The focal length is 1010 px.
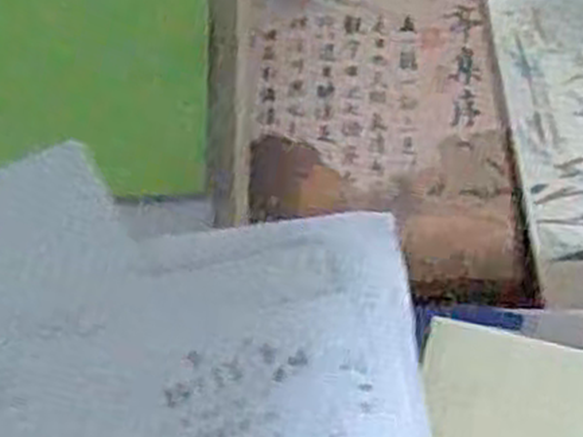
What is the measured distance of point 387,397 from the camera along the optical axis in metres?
0.28

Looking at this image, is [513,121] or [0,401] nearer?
[0,401]

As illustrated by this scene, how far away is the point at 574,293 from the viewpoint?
0.45 m

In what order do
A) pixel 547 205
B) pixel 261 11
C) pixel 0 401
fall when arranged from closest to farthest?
pixel 0 401 → pixel 547 205 → pixel 261 11

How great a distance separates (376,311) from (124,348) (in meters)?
0.07

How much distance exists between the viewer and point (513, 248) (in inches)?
18.39

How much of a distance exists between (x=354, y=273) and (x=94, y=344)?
0.07 m

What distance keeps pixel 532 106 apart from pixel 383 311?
9.01 inches

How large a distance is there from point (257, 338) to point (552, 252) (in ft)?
0.71

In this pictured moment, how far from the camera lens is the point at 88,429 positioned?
277mm

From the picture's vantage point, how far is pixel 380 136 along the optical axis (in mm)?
494

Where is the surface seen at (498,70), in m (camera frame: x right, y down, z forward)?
(0.102, -0.073, 0.493)

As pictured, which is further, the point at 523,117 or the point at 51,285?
the point at 523,117

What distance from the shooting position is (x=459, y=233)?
1.550 feet

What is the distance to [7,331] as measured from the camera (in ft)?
0.90

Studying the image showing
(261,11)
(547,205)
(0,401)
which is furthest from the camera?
(261,11)

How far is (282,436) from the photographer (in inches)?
11.16

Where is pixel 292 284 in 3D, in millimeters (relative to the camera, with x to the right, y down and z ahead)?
(1, 19, 286)

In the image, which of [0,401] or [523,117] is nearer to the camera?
[0,401]

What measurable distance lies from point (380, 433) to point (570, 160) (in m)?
0.23

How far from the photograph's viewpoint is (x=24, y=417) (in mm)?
274

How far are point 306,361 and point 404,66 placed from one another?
25.5cm

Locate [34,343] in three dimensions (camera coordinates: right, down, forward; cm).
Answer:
(-6.8, 3.3, 27.6)
